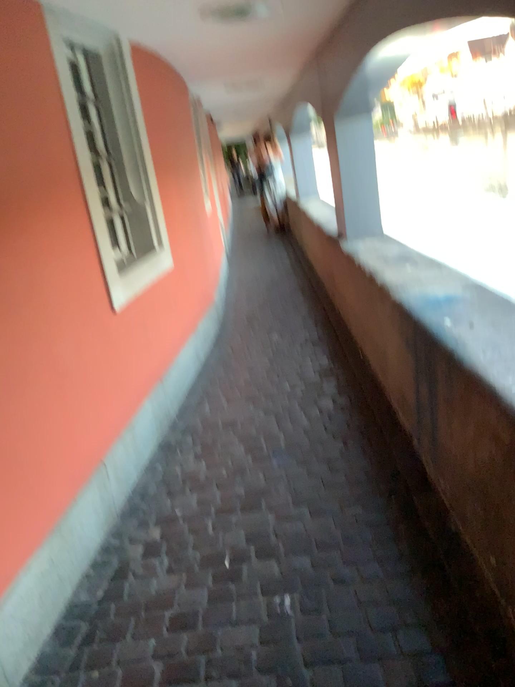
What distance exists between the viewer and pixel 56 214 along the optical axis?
84.1 inches

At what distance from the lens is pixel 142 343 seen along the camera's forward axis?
2965 millimetres

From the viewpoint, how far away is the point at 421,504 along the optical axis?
83.3 inches

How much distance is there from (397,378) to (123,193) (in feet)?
5.92

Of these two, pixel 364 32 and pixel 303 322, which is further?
pixel 303 322

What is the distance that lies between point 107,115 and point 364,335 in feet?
6.17

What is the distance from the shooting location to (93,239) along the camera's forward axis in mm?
2459

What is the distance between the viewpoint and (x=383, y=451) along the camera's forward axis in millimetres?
2508

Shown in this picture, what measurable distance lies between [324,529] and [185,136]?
11.1 feet

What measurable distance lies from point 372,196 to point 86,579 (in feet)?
10.8

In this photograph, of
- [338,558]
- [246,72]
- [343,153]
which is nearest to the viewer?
[338,558]

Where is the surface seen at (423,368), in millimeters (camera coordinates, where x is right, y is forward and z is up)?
(626, 2125, -118)

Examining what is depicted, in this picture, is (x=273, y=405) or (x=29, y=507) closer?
(x=29, y=507)

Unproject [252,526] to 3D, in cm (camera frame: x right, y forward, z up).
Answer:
(-2, 215, -72)

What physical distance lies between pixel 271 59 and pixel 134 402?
266 centimetres

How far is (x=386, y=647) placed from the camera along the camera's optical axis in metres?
1.56

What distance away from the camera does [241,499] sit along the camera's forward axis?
7.63 ft

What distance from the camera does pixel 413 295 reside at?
8.27ft

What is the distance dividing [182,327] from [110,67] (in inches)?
61.9

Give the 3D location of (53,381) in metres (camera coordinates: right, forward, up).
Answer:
(-0.71, 2.00, -0.16)

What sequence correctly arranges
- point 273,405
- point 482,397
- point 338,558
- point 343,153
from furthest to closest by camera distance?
1. point 343,153
2. point 273,405
3. point 338,558
4. point 482,397

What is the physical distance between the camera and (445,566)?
1.80 meters
